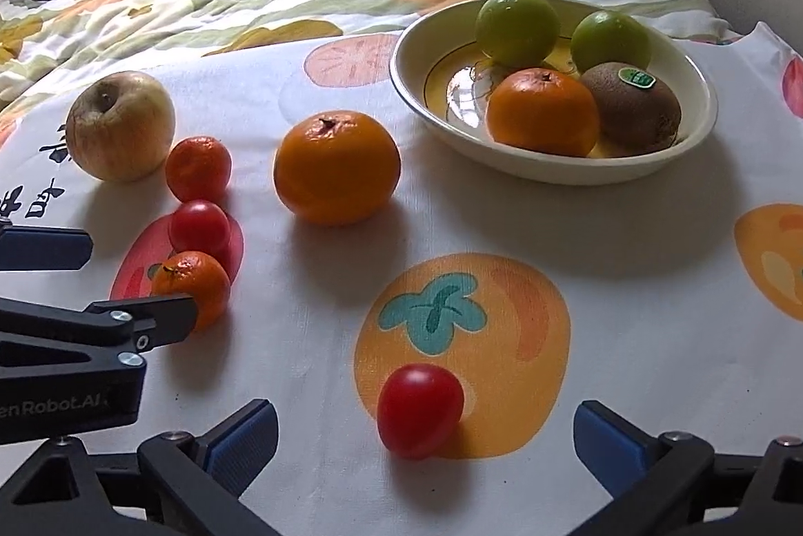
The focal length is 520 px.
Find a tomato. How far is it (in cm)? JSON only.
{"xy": [420, 409], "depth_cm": 17.4}
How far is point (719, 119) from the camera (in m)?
0.295
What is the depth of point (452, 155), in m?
0.280
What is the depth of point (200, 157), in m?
0.252
